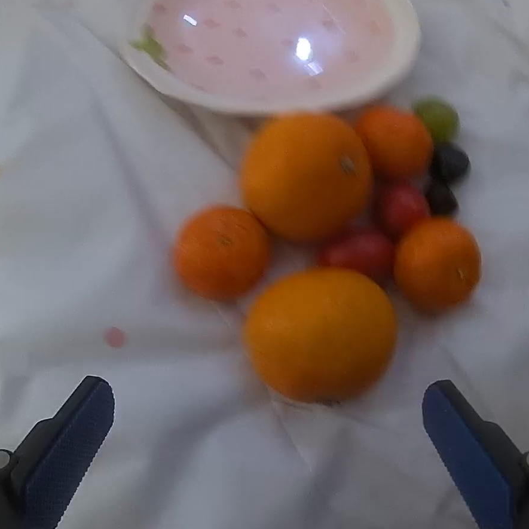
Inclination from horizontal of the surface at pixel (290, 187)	36°
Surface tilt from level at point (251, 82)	8°
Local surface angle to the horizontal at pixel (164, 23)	28°
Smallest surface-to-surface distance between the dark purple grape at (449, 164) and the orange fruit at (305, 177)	5 centimeters
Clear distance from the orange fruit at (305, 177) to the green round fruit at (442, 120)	6 centimeters
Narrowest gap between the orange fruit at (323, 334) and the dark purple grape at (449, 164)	8 centimeters
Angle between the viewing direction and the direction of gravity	14°
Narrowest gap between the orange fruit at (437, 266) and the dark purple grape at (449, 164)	4 centimeters
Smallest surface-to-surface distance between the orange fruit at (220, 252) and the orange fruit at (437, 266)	6 centimeters
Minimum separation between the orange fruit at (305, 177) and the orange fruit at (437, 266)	2 centimeters
